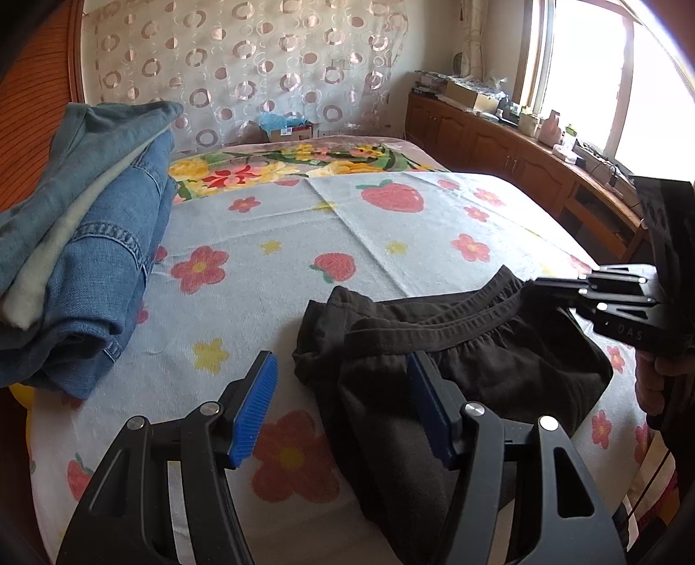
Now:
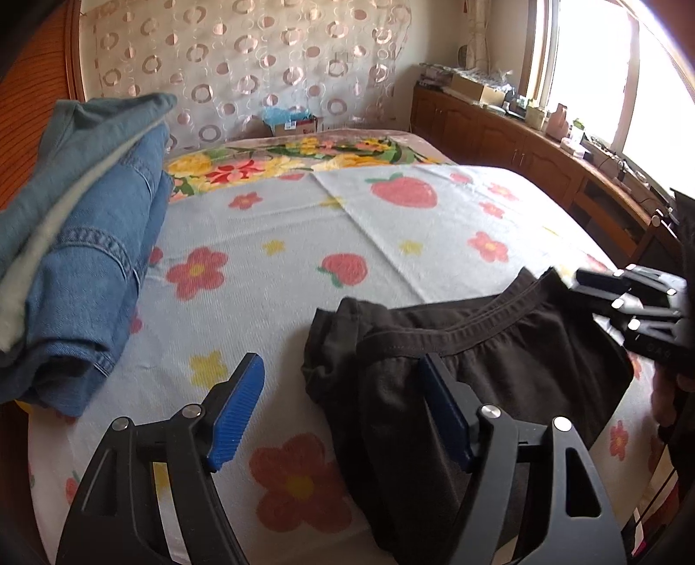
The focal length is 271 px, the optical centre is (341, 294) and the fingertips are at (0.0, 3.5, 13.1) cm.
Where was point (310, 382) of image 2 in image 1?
[299, 365]
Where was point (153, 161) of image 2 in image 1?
[161, 164]
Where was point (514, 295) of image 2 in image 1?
[492, 290]
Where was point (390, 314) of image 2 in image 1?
[375, 306]
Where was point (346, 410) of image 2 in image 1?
[333, 388]
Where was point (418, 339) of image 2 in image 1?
[404, 335]
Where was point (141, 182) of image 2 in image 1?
[152, 184]
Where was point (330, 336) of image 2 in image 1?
[320, 323]
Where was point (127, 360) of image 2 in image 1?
[133, 348]
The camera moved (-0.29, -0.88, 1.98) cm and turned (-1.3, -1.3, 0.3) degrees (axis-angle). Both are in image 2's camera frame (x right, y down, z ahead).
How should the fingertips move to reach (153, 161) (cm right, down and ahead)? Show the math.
Same point in image 1: (161, 164)
Lens distortion: too large to triangulate
Depth by eye: about 15.3 cm
Right of the camera: about -14.5 cm
Down from the camera: about -10.4 cm
From the fingertips = (right, down, depth) - fingertips = (-14.5, -10.4, 15.3) - (0.0, 3.5, 13.1) = (-14.5, -13.9, 2.2) cm
Between the fingers? no
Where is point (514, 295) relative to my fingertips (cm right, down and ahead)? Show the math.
Same point in image 1: (492, 290)
Lens distortion: too large to triangulate
Depth by eye: about 17.3 cm
Right of the camera: about 12.9 cm
Down from the camera: about 0.0 cm
From the fingertips = (right, down, depth) - fingertips = (12.9, 0.0, 17.3) - (0.0, 3.5, 13.1) = (12.9, -3.5, 4.2) cm
Between the fingers? no
